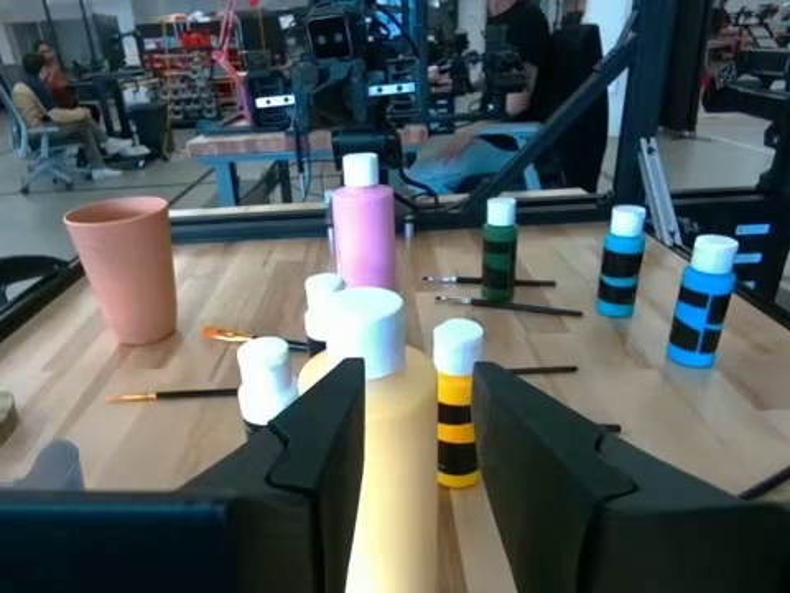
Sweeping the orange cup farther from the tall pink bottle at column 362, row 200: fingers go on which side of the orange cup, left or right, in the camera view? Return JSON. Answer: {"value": "right"}
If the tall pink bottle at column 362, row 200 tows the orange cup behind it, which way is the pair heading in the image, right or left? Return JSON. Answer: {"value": "right"}
